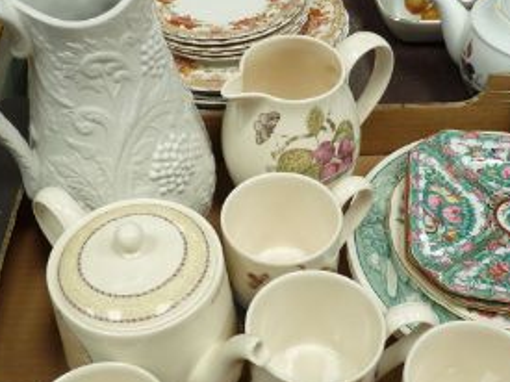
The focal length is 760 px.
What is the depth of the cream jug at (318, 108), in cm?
65.3
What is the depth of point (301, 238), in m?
0.629
